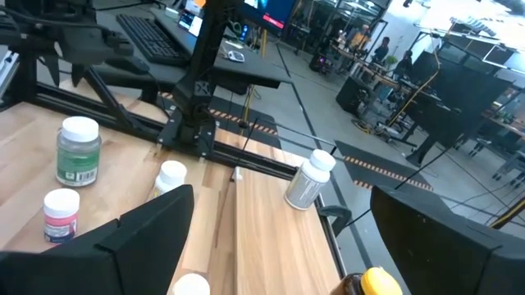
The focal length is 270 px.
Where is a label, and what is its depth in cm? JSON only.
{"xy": [77, 164], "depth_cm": 43.5}
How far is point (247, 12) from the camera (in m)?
1.022
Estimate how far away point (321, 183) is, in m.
0.559
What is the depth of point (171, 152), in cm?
65.4
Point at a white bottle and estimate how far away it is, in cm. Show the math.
Position in the image: (312, 175)
Opposite edges: (291, 206), (328, 154)
Size in pixels = sqrt((328 - 291)**2 + (206 - 154)**2) = 64 px
Physical size ~ 14.0 cm
Distance = focal length * physical size / size in pixels = 270 * 14.0 / 64 = 59.1 cm
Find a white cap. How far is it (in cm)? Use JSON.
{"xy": [79, 130], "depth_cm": 41.7}
